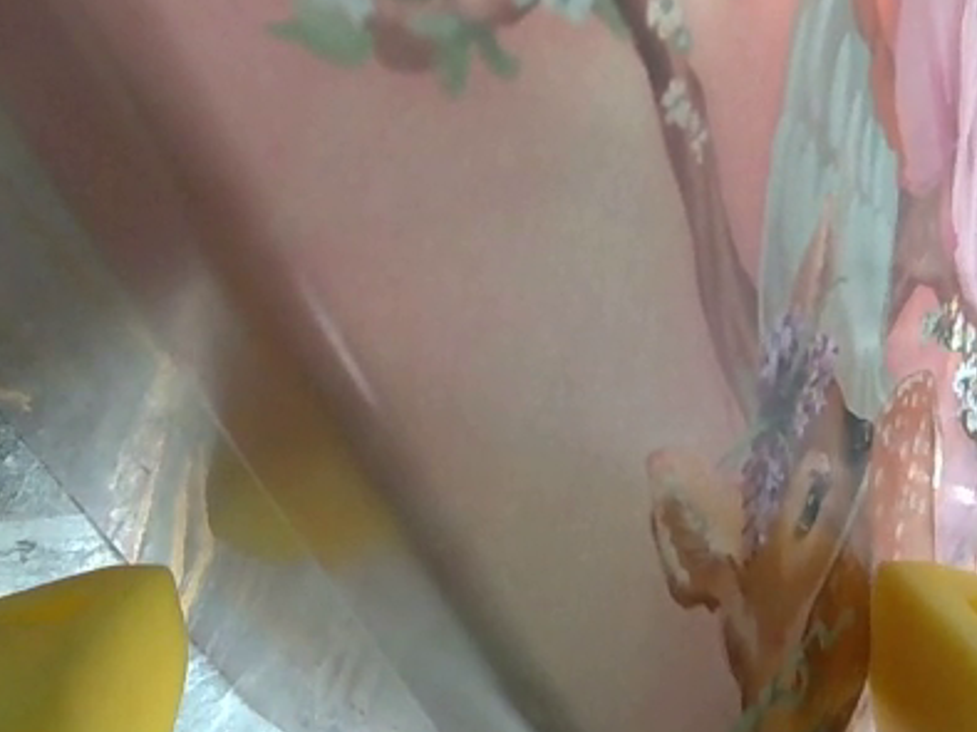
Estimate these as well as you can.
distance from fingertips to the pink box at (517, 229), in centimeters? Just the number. 5.6
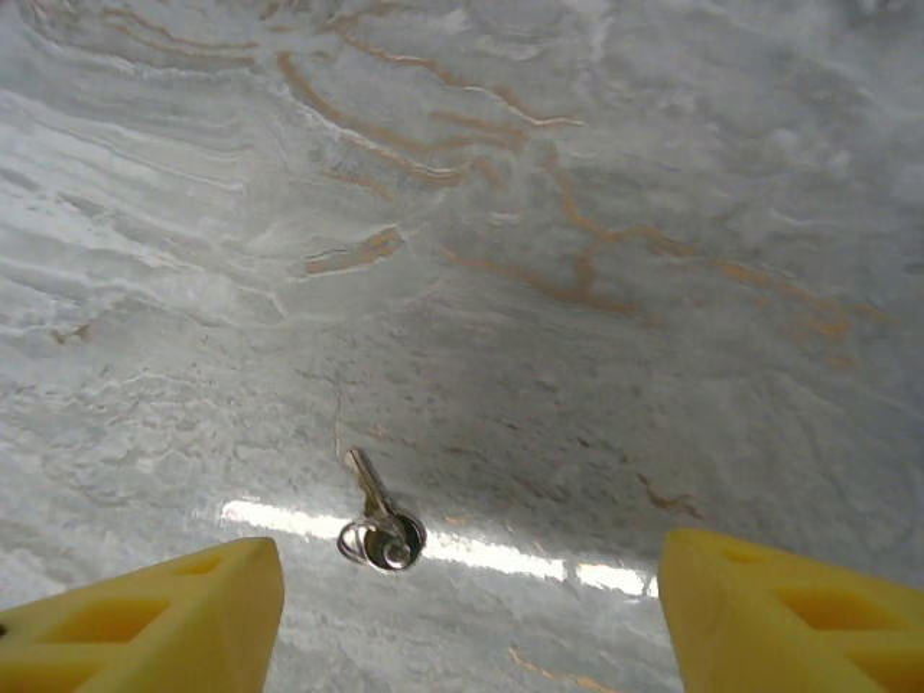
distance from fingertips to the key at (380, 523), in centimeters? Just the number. 4.7
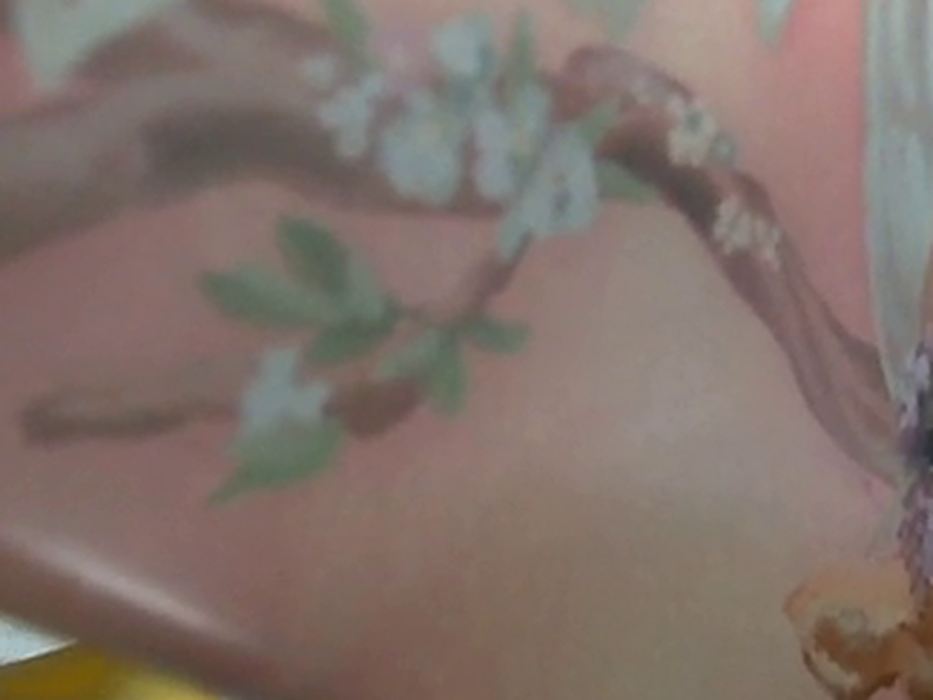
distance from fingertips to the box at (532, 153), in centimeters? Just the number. 5.9
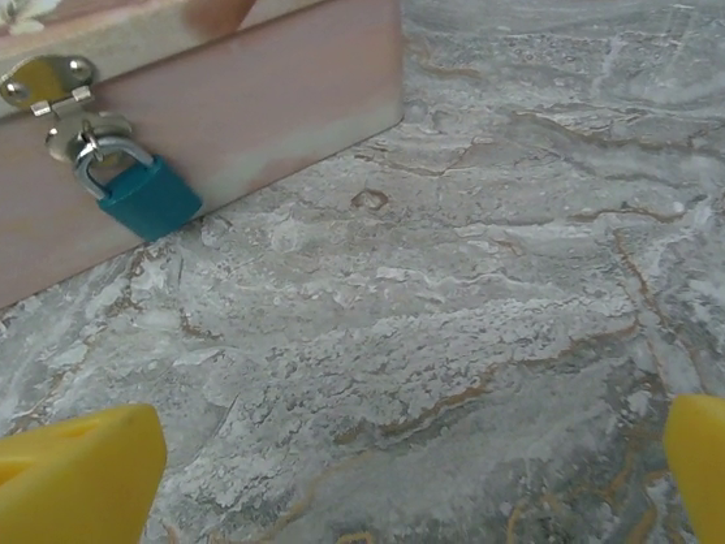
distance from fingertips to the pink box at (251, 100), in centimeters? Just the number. 13.1
